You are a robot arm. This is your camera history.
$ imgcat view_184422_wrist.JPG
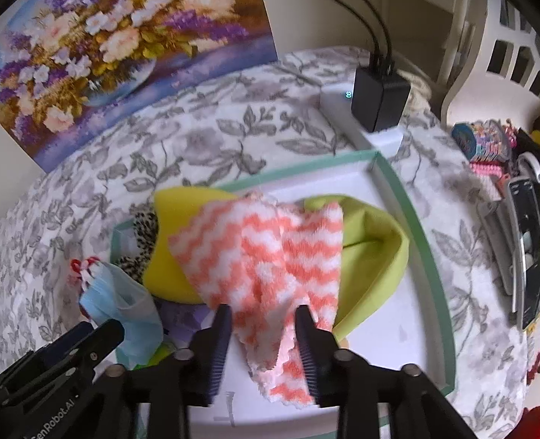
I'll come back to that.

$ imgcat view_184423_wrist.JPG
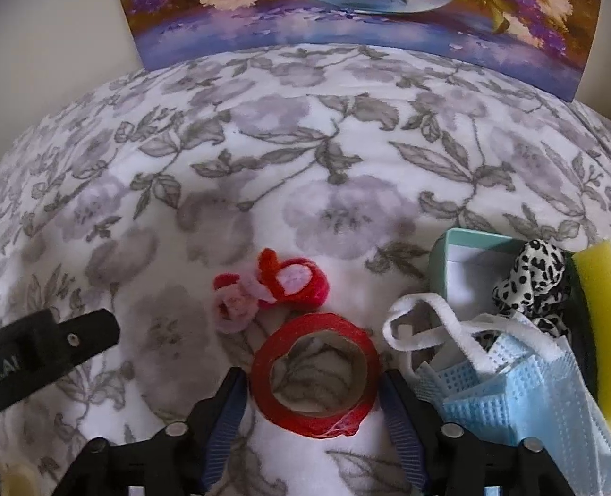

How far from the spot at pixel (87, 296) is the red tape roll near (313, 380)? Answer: 168 mm.
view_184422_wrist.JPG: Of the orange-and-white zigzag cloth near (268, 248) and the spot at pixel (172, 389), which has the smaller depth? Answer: The spot at pixel (172, 389).
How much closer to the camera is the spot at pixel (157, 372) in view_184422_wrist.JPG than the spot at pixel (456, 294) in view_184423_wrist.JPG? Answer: 76 mm.
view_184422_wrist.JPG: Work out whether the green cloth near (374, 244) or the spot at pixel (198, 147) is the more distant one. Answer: The spot at pixel (198, 147).
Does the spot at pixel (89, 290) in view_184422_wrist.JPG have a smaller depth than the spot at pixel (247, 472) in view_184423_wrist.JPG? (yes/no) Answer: No.
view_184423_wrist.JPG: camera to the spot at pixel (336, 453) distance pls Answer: 110 mm.
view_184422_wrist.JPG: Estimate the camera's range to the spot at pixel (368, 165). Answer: 224 mm.
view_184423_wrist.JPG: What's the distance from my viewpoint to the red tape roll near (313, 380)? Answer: 127 mm.
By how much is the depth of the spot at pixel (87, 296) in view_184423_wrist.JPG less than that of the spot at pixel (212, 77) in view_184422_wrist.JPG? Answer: 196 mm.
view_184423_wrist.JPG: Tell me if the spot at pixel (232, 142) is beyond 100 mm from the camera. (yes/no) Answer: Yes.
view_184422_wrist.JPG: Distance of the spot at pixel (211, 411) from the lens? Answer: 152 mm.
